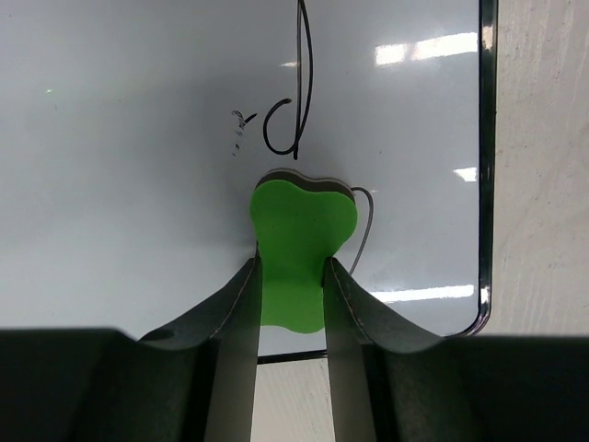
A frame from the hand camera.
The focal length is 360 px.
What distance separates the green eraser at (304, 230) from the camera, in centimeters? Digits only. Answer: 14.3
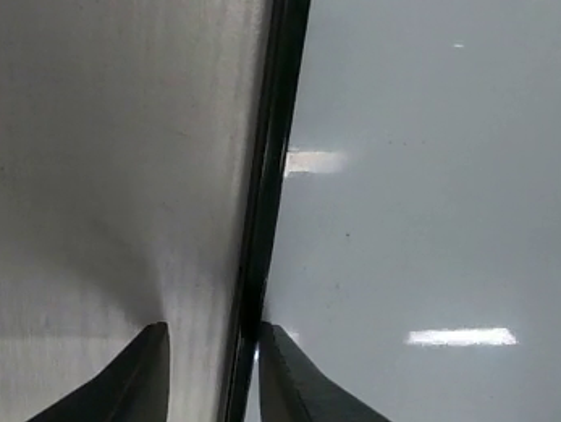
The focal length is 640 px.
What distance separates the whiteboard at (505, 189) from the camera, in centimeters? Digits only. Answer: 15.5
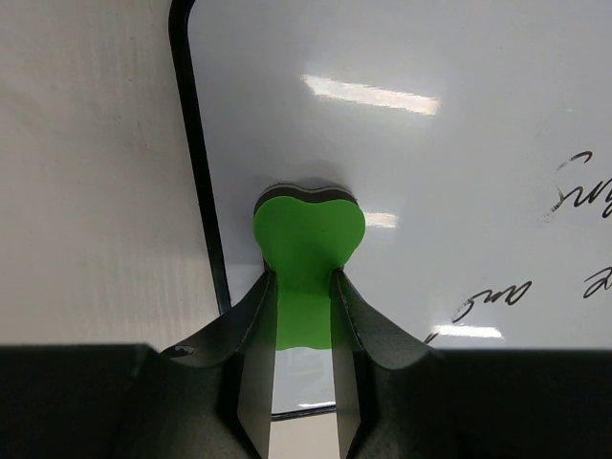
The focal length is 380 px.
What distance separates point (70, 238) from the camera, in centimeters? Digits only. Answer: 14.5
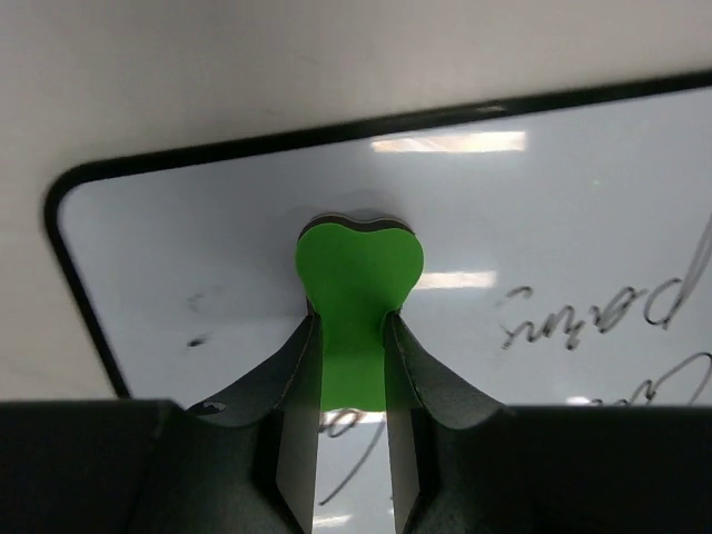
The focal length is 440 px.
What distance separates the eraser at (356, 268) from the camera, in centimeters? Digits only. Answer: 13.9
